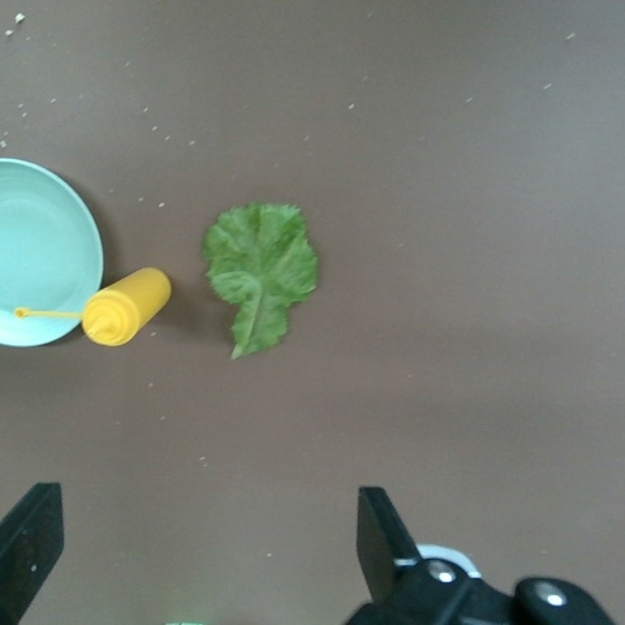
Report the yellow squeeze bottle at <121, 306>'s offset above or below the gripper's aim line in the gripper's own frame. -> 3.8 centimetres up
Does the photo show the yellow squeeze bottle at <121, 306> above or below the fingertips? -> Above
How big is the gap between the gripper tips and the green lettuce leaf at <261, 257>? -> Roughly 38.2 centimetres
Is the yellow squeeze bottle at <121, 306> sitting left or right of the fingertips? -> Left
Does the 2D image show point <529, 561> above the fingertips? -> No
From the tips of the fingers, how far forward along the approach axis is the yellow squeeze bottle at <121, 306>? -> Roughly 25.0 centimetres
